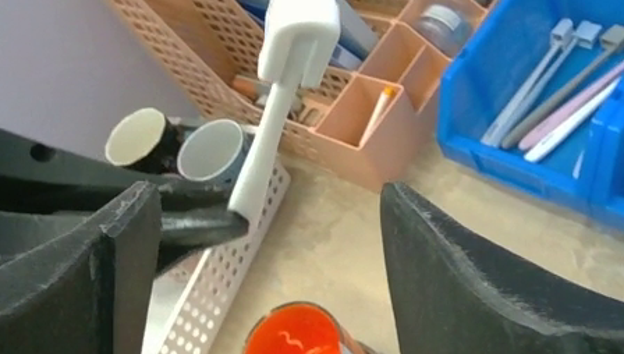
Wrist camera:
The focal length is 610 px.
Checking: how far is the spot at <64, 248> from the spot at <301, 41>?
A: 7.2 cm
B: 18.3 cm
C: 11.5 cm
A
Range to the spot at <64, 248>?
A: 9.9 cm
B: 17.3 cm
A
What's the camera's distance to the spot at <541, 160>?
A: 106.5 cm
B: 59.7 cm
B
